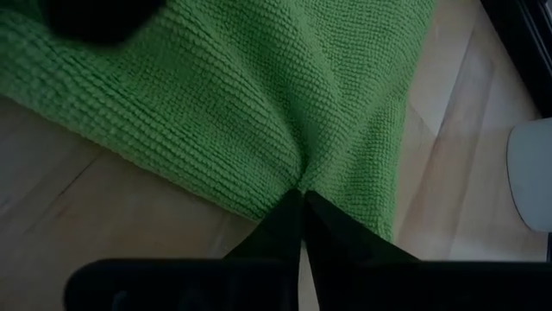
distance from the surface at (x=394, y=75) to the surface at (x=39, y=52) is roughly 14.1 centimetres
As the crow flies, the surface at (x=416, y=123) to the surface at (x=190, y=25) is 13.9 centimetres.
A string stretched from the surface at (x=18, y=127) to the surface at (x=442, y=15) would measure 24.3 centimetres.
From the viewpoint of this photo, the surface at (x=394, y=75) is 14.1 centimetres away.
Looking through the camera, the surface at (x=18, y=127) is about 7.3 centimetres away.
